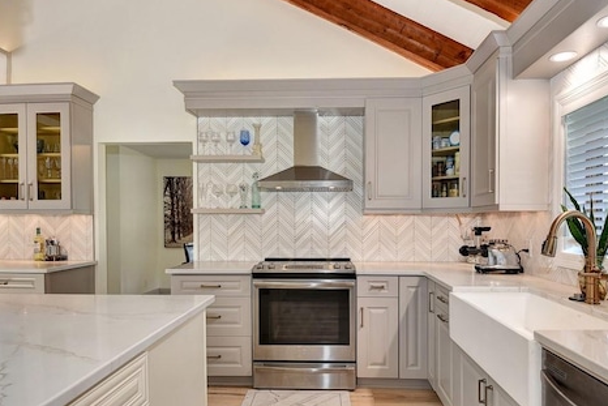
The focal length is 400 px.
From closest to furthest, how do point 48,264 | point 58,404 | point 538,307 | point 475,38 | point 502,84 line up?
point 58,404, point 538,307, point 502,84, point 475,38, point 48,264

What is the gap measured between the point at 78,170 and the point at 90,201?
0.34 metres

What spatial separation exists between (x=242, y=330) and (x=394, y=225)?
1.64 metres

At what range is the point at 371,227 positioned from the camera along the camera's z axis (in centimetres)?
364

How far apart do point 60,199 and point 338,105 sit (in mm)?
2646

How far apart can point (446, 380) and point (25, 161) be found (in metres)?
3.97

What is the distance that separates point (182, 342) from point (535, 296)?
1.78 m

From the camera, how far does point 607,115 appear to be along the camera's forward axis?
203 cm

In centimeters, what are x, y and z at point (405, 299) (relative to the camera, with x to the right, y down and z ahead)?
(77, 74, 295)

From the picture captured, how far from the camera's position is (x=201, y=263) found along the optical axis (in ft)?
11.7

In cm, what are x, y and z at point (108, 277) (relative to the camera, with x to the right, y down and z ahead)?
(-197, 76, 408)

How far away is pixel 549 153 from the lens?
8.21 feet

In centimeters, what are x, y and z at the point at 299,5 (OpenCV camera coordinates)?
(-3, -183, 383)

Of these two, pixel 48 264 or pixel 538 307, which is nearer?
pixel 538 307

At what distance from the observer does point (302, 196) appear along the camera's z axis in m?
3.70

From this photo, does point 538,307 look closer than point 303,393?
Yes

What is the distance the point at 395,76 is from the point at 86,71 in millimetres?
3001

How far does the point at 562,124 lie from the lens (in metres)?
2.40

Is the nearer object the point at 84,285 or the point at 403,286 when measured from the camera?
the point at 403,286

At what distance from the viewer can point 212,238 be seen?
377 cm

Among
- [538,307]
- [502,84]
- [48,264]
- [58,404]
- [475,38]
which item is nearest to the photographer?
[58,404]

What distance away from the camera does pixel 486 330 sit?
62.7 inches

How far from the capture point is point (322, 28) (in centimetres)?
385
